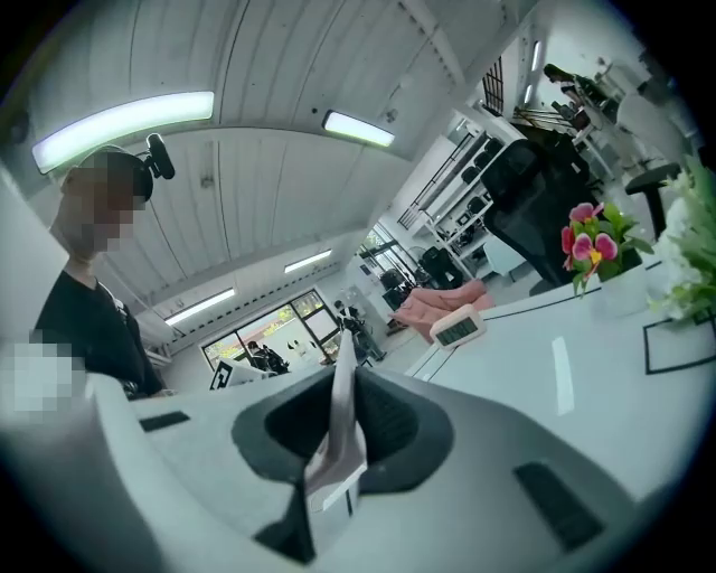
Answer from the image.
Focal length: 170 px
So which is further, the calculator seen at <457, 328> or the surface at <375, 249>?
The surface at <375, 249>.
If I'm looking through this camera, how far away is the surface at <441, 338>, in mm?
Approximately 418 mm.
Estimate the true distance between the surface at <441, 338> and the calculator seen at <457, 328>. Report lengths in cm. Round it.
Approximately 6 cm.
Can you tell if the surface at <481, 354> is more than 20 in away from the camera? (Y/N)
N.
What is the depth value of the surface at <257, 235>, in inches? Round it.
Approximately 93 in.
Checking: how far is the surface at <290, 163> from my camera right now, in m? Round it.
Approximately 1.70 m.
